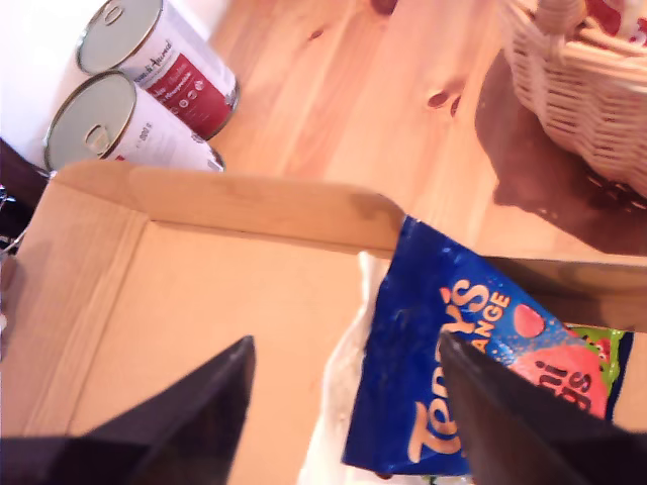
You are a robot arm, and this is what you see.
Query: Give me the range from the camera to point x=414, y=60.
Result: ~0.403 m
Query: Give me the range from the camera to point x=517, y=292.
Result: ~0.222 m
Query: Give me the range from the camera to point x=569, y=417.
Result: ~0.083 m
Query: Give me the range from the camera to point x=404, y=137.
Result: ~0.378 m
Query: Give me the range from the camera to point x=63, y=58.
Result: ~0.421 m
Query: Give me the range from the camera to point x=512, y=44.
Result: ~0.261 m
